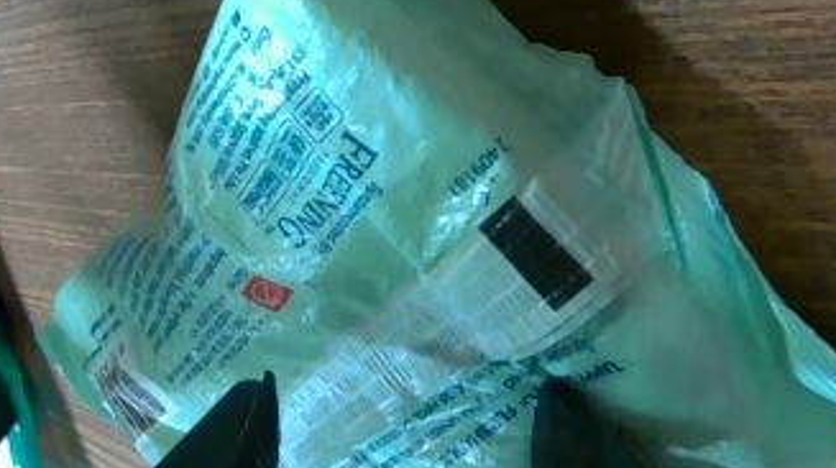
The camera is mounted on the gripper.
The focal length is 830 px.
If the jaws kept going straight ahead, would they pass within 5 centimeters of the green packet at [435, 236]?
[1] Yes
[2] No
1

